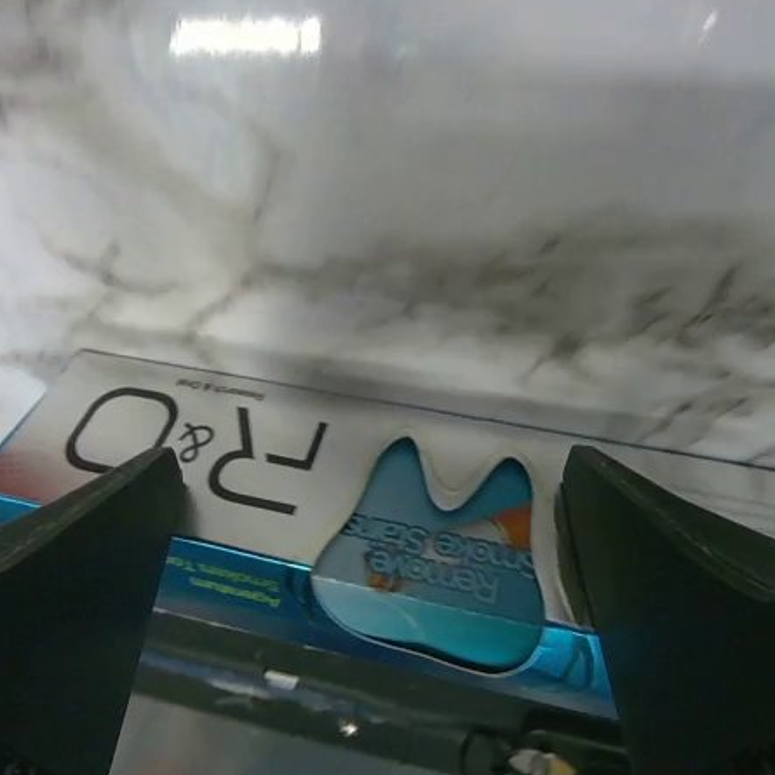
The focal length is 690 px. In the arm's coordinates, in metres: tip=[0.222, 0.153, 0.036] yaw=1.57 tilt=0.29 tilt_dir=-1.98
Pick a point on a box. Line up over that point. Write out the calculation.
Box: at (366, 526)
Where the gripper would land: (397, 387)
Offset right in the picture: about 0.003 m
Offset up in the picture: about -0.006 m
Picture right, in the arm's axes = (cos(yaw), sin(yaw)) = (cos(1.57), sin(1.57)) = (0.001, 1.000)
Picture up, in the arm's axes = (-sin(yaw), cos(yaw)) = (-1.000, 0.001)
Move = offset right * picture right + offset up * picture up = 0.003 * (0.001, 1.000) + (-0.006) * (-1.000, 0.001) = (0.006, 0.003) m
Goal = tip + move = (0.222, 0.153) + (0.006, 0.003) = (0.228, 0.156) m
Distance to move = sqrt(0.006^2 + 0.003^2) = 0.007 m
Already lined up (within 0.02 m)? 0.007 < 0.02, so yes
